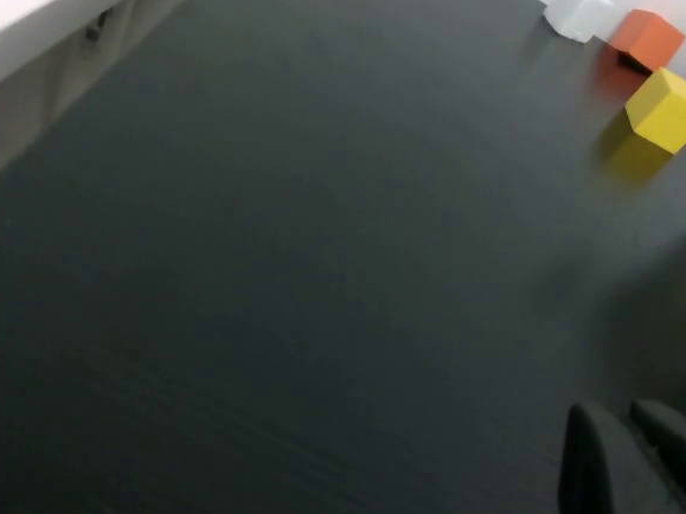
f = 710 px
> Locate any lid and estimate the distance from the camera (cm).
Not visible
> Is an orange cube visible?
Yes
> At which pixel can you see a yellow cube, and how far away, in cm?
[667, 109], 48.6 cm
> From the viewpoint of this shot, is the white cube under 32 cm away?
No
